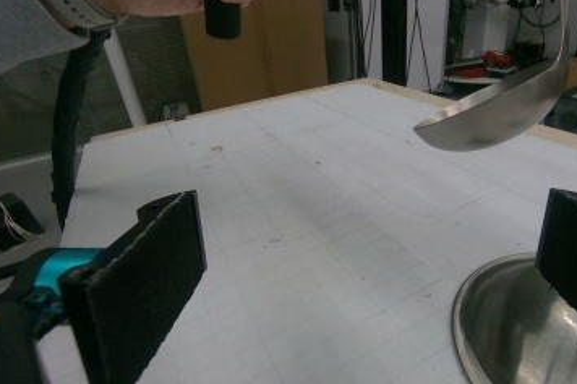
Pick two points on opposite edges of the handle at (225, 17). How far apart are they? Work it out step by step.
Real size ≈ 2.2 cm
Edge pixels: (206, 17), (240, 17)
Size in the image = 240 - 206 = 34 px
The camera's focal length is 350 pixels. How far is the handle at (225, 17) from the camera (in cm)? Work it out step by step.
Distance = focal length * real size / size in the image = 350 * 2.2 / 34 = 22.6 cm
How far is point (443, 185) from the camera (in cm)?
34.1
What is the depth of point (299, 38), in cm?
193.9
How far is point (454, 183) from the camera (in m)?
0.34
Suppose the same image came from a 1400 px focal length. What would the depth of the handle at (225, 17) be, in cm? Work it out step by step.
Distance = focal length * real size / size in the image = 1400 * 2.2 / 34 = 90.6 cm
